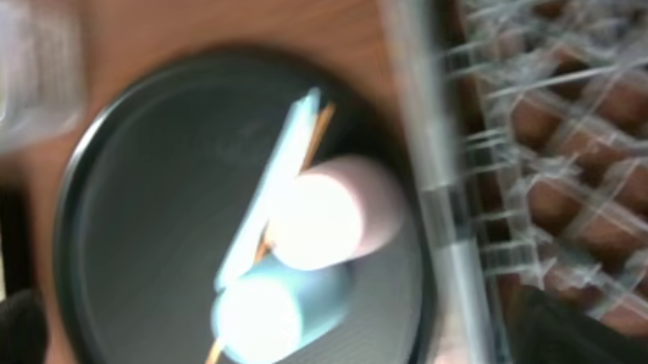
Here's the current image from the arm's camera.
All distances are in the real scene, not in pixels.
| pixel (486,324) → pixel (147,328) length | 309 millimetres |
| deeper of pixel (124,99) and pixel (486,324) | Pixel (124,99) |
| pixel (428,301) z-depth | 341 millimetres |
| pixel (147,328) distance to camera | 427 millimetres |
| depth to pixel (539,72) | 313 millimetres |
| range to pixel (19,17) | 386 millimetres |
